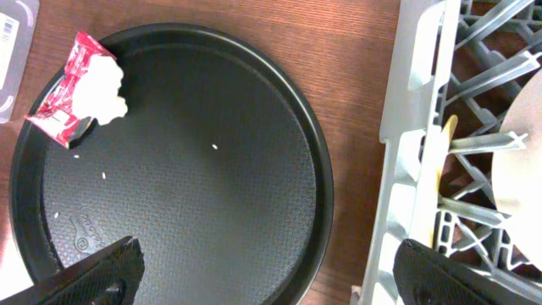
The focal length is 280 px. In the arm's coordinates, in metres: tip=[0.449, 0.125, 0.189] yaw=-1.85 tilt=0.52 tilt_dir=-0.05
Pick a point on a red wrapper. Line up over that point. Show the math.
Red wrapper: pixel (64, 127)
Going straight down, the gripper lands at: (293, 199)
Gap right in the picture ≈ -0.256 m
Gap up in the picture ≈ 0.077 m
Picture right, in the arm's axes = (cos(yaw), sin(yaw)) = (cos(-1.85), sin(-1.85)) = (-0.276, -0.961)
Picture up, in the arm's axes = (-sin(yaw), cos(yaw)) = (0.961, -0.276)
Move = gap right * picture right + gap up * picture up = -0.256 * (-0.276, -0.961) + 0.077 * (0.961, -0.276) = (0.145, 0.225) m
Goal = tip + move = (0.449, 0.125) + (0.145, 0.225) = (0.594, 0.350) m
Length of the move = sqrt(0.145^2 + 0.225^2) = 0.268 m
Lined up before the move (within 0.02 m)? 0.268 >= 0.02, so no
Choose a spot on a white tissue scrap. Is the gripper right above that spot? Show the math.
White tissue scrap: pixel (98, 102)
Going straight down, the gripper lands at: (293, 199)
Gap right in the picture ≈ -0.205 m
Gap up in the picture ≈ 0.101 m
Picture right, in the arm's axes = (cos(yaw), sin(yaw)) = (cos(-1.85), sin(-1.85)) = (-0.276, -0.961)
Picture up, in the arm's axes = (-sin(yaw), cos(yaw)) = (0.961, -0.276)
Move = gap right * picture right + gap up * picture up = -0.205 * (-0.276, -0.961) + 0.101 * (0.961, -0.276) = (0.154, 0.169) m
Goal = tip + move = (0.449, 0.125) + (0.154, 0.169) = (0.603, 0.294) m
Length of the move = sqrt(0.154^2 + 0.169^2) = 0.229 m
Lined up (within 0.02 m)? 0.229 >= 0.02, so no
